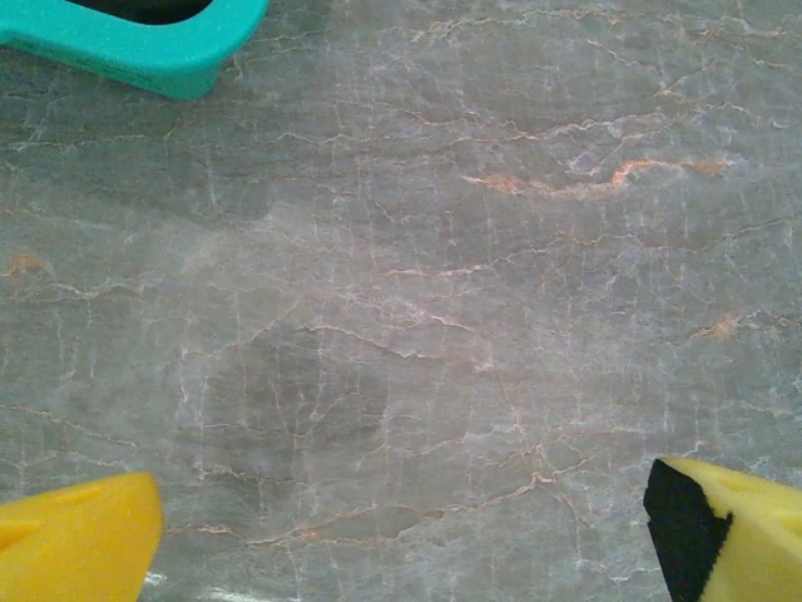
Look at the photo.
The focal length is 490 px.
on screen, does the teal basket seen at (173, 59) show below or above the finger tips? In the shot, the teal basket seen at (173, 59) is above the finger tips.
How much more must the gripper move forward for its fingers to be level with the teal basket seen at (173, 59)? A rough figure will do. Roughly 9 cm ahead of the tips.
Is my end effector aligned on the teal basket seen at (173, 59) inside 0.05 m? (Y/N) N
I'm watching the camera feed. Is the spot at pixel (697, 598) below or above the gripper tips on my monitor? The spot at pixel (697, 598) appears below the gripper tips in the camera image.
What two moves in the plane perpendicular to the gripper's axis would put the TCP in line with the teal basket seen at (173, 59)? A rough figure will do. The gripper should go 7 cm left and 7 cm up.
